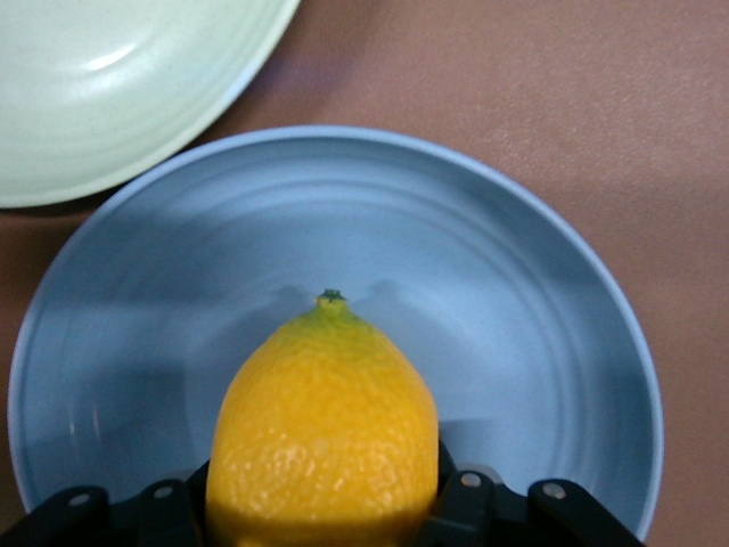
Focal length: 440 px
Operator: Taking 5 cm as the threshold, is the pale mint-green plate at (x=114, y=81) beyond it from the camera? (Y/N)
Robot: Y
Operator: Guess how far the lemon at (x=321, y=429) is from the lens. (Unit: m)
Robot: About 0.095 m.
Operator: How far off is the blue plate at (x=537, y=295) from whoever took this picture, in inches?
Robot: Looks like 5.2 in.
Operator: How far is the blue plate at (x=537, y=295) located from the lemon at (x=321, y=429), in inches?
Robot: Just about 3.0 in.
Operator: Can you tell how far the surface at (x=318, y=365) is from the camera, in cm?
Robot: That's 10.5 cm.
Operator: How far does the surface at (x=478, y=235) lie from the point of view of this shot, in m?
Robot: Its depth is about 0.131 m.
